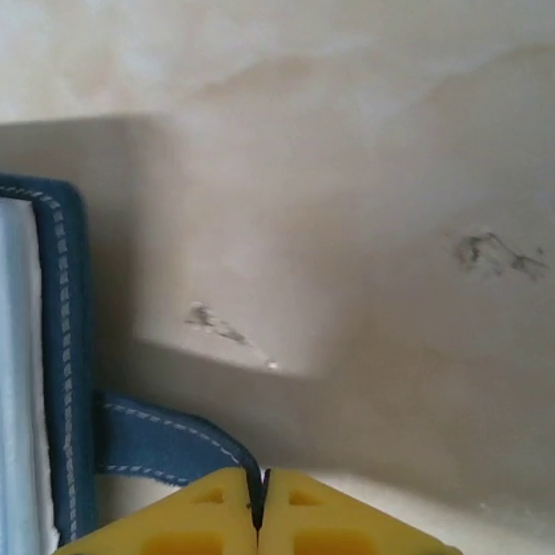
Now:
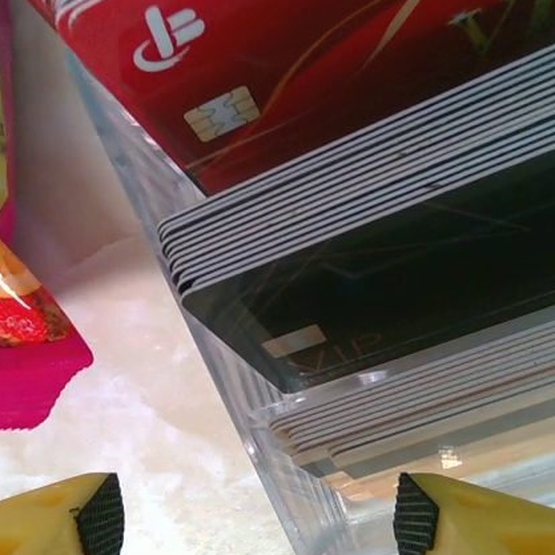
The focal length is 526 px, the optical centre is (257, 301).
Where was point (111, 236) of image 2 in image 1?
out of view
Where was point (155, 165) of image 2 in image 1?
out of view
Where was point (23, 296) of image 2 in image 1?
out of view
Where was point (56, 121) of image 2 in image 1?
out of view
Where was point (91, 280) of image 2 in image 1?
out of view
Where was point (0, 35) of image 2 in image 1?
out of view
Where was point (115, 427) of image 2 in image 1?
out of view
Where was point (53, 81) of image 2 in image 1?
out of view
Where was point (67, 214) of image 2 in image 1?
out of view
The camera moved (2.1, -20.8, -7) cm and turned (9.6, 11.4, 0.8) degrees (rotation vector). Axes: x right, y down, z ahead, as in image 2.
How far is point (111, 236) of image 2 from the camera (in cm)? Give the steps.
In image 1: out of view, so can't triangulate
Depth ≈ 14.9 cm
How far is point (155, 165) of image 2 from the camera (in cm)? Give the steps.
In image 1: out of view, so can't triangulate
Depth ≈ 14.3 cm
